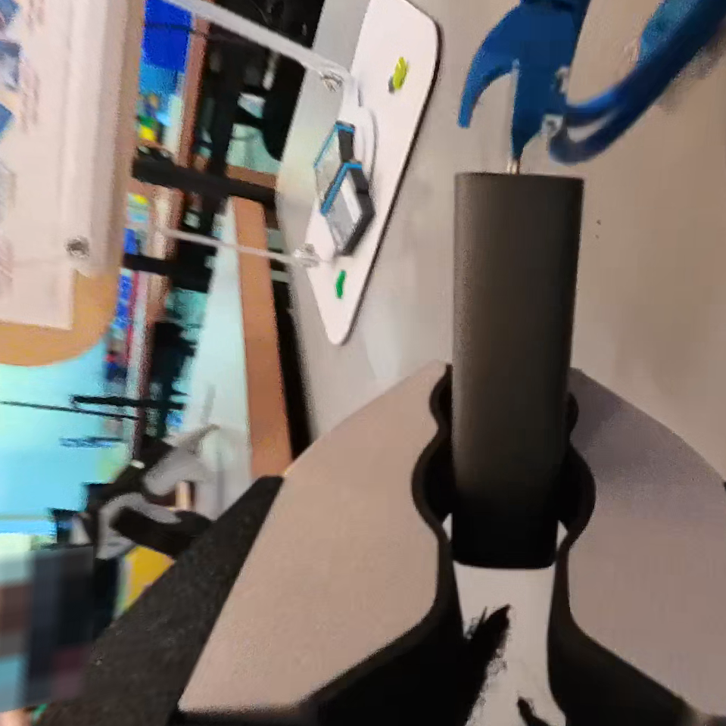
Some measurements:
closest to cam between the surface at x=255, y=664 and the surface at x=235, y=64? surface at x=255, y=664
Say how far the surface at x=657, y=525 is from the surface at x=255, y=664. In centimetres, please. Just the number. 5.4
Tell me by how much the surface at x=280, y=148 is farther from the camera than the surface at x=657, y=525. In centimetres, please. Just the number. 220.6
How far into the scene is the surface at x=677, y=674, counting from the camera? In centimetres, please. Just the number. 5.8
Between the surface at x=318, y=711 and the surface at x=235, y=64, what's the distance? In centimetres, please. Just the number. 194.6
